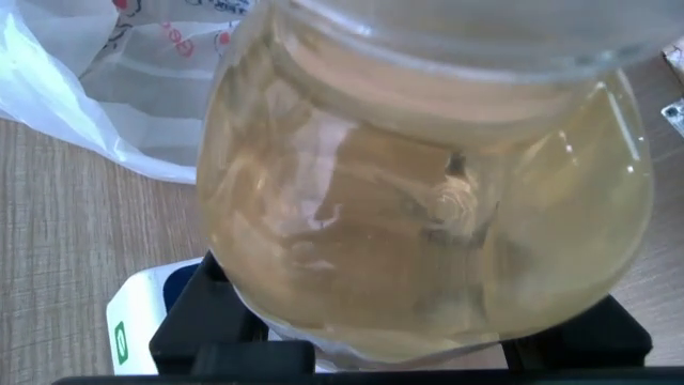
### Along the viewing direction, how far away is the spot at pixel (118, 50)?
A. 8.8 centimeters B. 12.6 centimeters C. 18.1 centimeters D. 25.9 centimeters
D

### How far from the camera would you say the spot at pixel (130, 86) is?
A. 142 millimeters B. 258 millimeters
B

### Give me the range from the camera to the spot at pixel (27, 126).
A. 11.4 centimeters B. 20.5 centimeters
B

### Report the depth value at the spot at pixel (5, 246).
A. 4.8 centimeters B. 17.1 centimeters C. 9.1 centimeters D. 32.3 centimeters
B

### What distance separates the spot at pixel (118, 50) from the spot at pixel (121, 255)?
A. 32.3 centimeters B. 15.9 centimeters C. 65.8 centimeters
B

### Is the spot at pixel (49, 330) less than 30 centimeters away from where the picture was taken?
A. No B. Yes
B

